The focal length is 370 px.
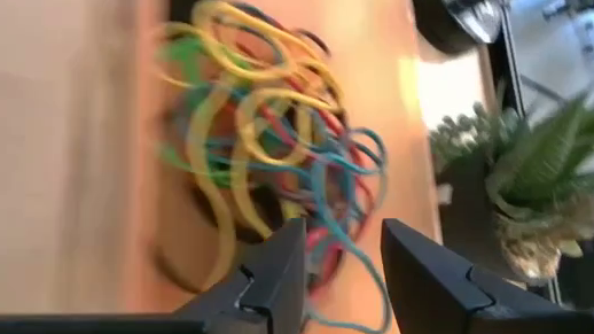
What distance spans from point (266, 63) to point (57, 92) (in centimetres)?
8.6

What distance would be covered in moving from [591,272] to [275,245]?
2642 mm

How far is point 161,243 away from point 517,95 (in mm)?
366

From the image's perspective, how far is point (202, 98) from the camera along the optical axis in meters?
0.153

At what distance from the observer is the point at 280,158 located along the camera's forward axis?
6.02 inches

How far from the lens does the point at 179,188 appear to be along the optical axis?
17.0 centimetres

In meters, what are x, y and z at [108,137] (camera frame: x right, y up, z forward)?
(-0.079, 0.012, 0.160)

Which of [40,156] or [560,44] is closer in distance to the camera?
[40,156]

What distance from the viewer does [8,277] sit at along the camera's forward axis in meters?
0.132

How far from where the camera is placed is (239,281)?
0.067 meters

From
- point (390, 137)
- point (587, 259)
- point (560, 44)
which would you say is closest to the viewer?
point (390, 137)

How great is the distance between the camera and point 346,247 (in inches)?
6.07

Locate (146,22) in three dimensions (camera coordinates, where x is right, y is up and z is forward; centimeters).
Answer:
(-7.1, 6.8, 18.1)

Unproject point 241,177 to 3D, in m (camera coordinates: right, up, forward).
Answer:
(-0.021, -0.004, 0.147)

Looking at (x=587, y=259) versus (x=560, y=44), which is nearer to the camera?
(x=587, y=259)

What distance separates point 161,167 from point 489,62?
0.360 meters

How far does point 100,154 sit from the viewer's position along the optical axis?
0.157 meters

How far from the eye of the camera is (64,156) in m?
0.150

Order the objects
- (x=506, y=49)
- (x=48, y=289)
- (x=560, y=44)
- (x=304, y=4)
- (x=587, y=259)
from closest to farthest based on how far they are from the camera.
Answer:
(x=48, y=289) < (x=304, y=4) < (x=506, y=49) < (x=587, y=259) < (x=560, y=44)

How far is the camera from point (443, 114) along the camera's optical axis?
314mm

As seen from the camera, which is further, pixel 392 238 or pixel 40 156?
pixel 40 156

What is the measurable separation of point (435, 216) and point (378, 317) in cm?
5.3

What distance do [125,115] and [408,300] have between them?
14.0cm
